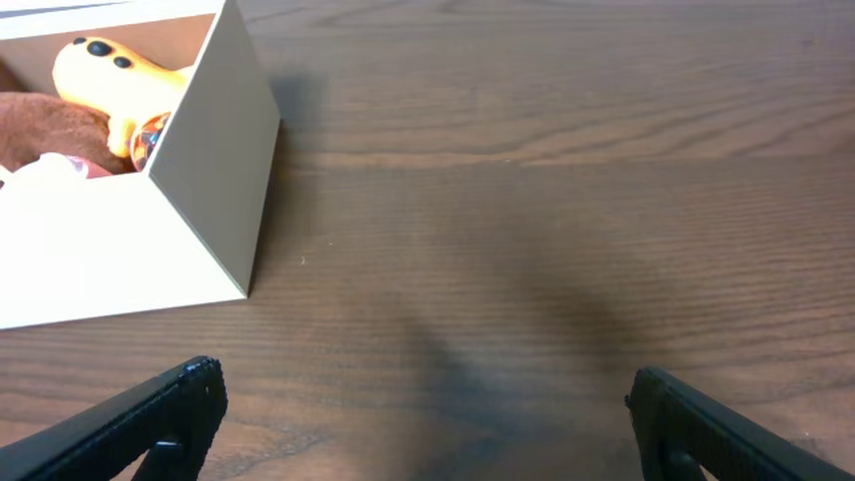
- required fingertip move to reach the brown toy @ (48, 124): 9 in to the left / 1 in up / 7 in forward
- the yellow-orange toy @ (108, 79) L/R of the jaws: left
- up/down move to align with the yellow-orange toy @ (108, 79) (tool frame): 2 in up
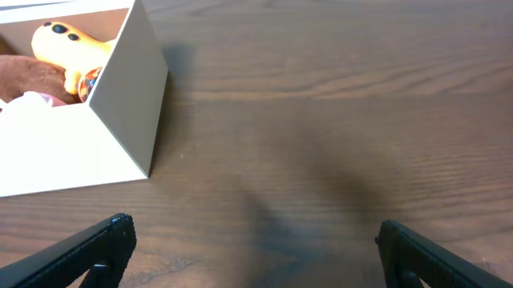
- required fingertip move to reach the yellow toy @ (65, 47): 8 in to the left / 2 in up / 9 in forward
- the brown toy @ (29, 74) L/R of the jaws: left
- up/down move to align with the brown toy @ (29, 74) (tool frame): 1 in up
